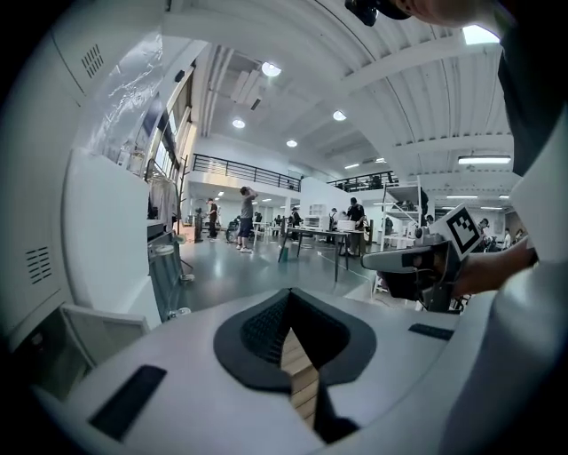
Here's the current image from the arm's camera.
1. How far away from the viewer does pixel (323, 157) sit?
620.1 cm
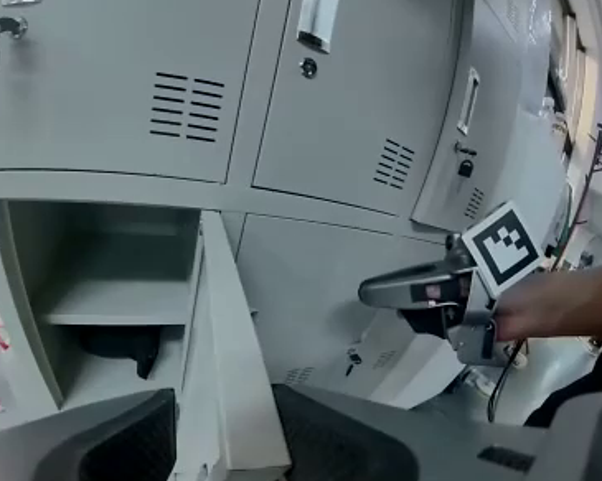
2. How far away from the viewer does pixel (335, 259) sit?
39.7 cm
